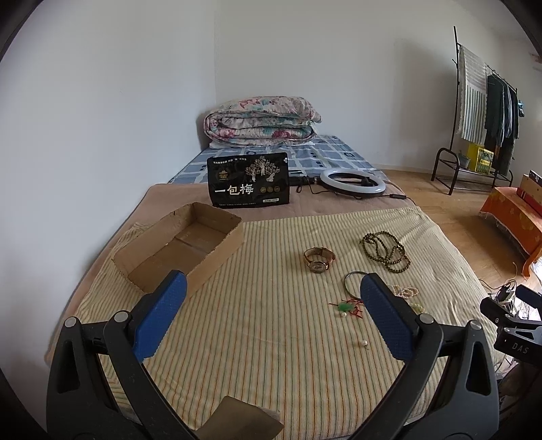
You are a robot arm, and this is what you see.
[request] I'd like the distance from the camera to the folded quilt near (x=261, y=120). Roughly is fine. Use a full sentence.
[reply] The folded quilt near (x=261, y=120) is at a depth of 122 cm.
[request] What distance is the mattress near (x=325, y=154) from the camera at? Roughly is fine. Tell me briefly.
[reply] The mattress near (x=325, y=154) sits 115 cm from the camera.
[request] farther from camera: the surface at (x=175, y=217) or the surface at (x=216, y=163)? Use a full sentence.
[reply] Out of the surface at (x=175, y=217) and the surface at (x=216, y=163), the one further from the camera is the surface at (x=216, y=163).
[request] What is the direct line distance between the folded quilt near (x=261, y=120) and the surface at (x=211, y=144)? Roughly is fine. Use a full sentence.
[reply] The segment joining the folded quilt near (x=261, y=120) and the surface at (x=211, y=144) has a length of 36 cm.
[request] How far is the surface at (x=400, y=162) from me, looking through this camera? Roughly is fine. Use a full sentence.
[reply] The surface at (x=400, y=162) appears at a camera distance of 182 cm.
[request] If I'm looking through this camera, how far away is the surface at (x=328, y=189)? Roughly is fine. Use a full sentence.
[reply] The distance between the lens and the surface at (x=328, y=189) is 71 cm.
